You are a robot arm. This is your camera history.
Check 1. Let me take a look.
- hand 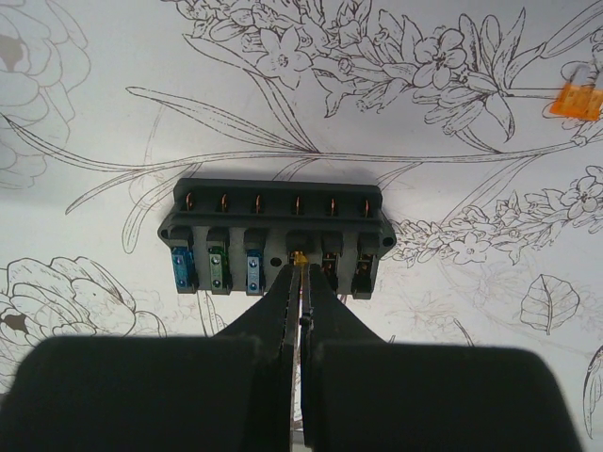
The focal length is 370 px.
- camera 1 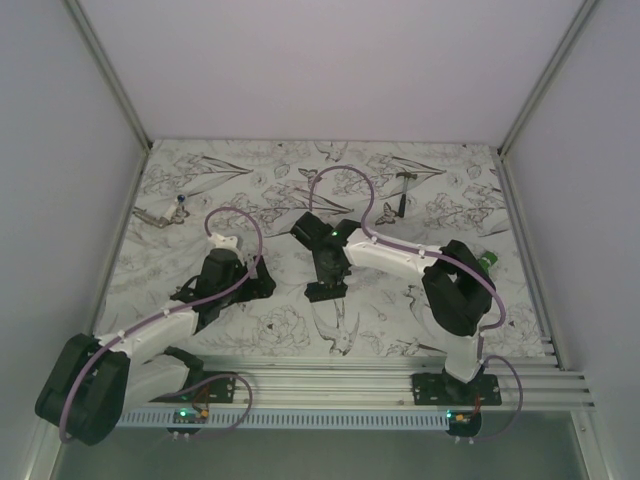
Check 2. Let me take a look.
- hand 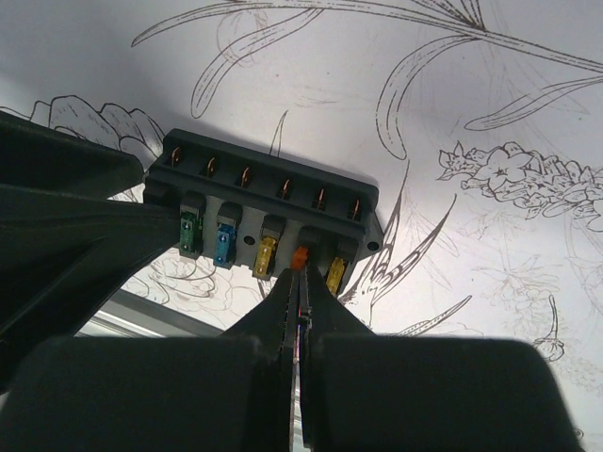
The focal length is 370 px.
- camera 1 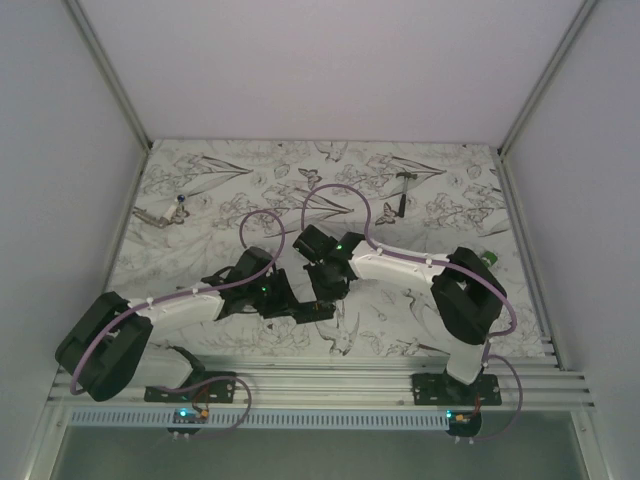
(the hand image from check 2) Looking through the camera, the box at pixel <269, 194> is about 15 cm away.
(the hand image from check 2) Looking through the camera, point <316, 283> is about 12 cm away.
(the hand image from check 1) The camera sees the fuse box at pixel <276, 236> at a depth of 16 cm.
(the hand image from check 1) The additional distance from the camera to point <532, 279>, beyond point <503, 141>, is 4 cm.
